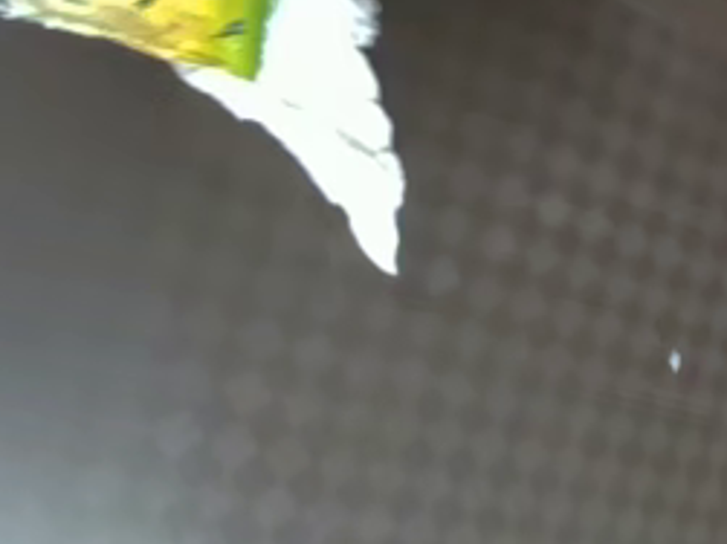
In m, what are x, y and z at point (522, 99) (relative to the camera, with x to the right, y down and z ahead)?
(0.057, -0.061, 0.336)

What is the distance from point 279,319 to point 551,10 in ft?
0.479

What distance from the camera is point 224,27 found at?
273mm

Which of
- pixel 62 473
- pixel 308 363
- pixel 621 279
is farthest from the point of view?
pixel 621 279

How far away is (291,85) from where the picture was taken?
289 millimetres

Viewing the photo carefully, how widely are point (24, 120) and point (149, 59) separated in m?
0.039

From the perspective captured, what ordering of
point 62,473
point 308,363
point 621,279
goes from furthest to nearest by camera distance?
1. point 621,279
2. point 308,363
3. point 62,473

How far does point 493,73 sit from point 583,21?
42 mm

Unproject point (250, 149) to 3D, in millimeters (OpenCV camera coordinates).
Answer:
(-34, -38, 308)

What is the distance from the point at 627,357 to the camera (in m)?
0.355

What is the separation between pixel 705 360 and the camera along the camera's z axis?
0.366m

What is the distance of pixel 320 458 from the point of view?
318 mm

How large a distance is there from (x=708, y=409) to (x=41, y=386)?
9.70 inches

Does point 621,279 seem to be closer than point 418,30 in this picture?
No

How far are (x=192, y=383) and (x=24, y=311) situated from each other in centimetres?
5.1

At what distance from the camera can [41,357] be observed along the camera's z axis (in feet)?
0.958

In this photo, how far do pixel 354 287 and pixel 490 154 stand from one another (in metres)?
0.068

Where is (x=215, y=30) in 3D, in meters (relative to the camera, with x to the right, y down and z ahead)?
(-0.038, -0.065, 0.272)

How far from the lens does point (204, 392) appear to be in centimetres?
30.6

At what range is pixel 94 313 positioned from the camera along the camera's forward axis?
0.296 meters

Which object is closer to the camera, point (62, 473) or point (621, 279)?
point (62, 473)

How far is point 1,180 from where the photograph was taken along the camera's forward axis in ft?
0.942
